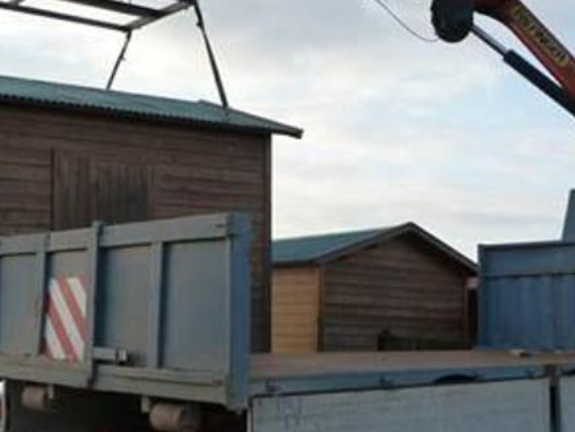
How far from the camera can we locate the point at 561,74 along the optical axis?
1217 centimetres

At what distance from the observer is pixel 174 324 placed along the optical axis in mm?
5422

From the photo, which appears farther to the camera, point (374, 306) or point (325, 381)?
point (374, 306)

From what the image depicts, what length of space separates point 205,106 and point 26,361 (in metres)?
8.40

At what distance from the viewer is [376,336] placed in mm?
18423

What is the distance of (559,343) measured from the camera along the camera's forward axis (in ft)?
32.9

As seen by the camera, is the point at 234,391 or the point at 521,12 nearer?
the point at 234,391

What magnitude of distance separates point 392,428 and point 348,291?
495 inches

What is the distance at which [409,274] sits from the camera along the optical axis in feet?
63.1

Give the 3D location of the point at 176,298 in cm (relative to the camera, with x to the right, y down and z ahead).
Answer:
(-58, 43, 543)

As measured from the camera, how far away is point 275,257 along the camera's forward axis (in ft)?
62.4

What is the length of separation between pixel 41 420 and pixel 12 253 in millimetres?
1137

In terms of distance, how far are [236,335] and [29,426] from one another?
250 cm

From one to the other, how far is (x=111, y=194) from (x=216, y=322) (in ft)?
23.2

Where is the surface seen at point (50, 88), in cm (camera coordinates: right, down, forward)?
(-290, -156, 1271)

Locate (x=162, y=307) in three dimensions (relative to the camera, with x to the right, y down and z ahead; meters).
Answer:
(-0.66, 0.48, 5.49)

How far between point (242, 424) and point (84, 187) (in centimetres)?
662

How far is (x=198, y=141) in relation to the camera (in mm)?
12664

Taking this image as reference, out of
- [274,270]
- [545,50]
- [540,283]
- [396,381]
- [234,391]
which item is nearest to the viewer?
[234,391]

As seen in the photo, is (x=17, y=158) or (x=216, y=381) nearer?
(x=216, y=381)

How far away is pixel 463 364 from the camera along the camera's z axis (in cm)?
703

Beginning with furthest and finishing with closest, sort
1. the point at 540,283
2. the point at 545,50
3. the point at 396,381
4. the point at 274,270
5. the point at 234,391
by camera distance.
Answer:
the point at 274,270 > the point at 545,50 > the point at 540,283 > the point at 396,381 > the point at 234,391

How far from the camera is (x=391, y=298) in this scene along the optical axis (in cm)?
1889
